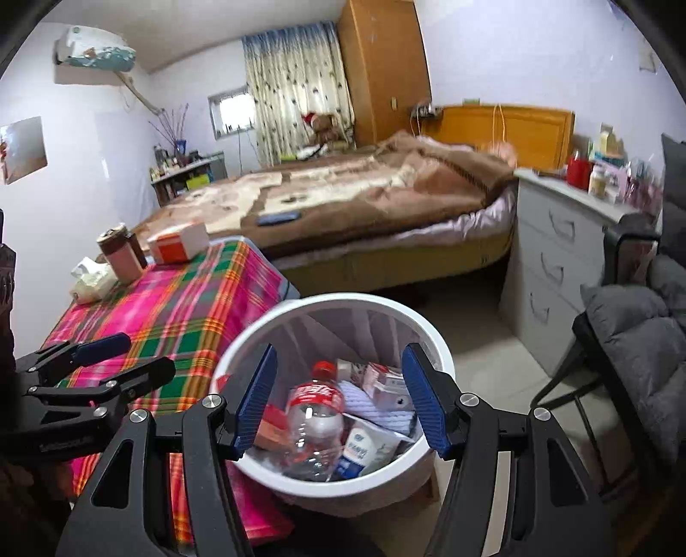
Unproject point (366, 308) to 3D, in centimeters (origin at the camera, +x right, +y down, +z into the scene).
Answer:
(3.7, 3.0, 32.1)

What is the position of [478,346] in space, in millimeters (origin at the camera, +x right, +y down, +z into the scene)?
(499, 218, 815)

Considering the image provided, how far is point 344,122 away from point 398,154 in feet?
4.494

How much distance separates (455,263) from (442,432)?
0.792 meters

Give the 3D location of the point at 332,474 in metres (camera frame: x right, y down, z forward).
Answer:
(-0.004, 0.179, 0.202)

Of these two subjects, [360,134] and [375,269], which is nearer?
[375,269]

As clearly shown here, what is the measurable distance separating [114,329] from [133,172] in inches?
90.46

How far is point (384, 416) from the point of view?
0.832ft

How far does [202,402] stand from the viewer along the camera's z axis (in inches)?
2.96

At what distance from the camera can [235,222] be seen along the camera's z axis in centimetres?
88.7

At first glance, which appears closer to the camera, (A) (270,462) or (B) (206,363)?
(A) (270,462)

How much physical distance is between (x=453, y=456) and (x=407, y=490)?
186 millimetres

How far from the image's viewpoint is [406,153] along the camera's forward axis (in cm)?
126.3

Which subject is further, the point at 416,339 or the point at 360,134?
the point at 360,134

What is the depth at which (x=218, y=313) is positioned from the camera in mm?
349

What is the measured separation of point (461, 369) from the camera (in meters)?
0.750

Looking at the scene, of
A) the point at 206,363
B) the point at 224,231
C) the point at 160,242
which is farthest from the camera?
the point at 224,231

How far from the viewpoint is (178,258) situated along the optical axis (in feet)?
1.664

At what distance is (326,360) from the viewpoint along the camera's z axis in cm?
35.8

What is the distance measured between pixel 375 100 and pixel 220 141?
5.555 ft

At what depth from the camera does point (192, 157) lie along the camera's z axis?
221.1 cm

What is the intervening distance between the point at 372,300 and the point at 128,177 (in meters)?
2.516

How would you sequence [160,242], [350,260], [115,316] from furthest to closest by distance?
[350,260] → [160,242] → [115,316]
